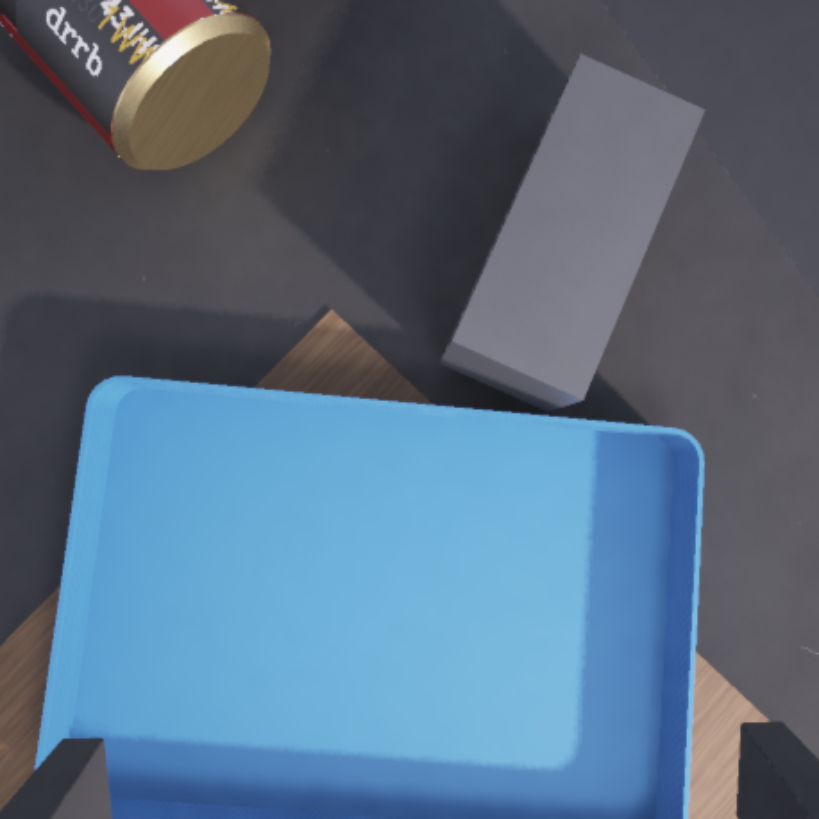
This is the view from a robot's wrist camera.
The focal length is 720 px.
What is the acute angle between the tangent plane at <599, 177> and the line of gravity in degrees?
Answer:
90
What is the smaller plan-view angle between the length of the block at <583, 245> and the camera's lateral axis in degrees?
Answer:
66
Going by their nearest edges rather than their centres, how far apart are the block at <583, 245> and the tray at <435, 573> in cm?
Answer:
0.4
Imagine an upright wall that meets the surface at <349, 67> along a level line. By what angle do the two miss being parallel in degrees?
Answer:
90
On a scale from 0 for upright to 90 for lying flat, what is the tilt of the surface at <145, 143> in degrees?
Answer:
0
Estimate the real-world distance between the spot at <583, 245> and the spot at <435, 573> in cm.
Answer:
14.2
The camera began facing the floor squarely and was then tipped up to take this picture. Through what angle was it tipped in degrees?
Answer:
5
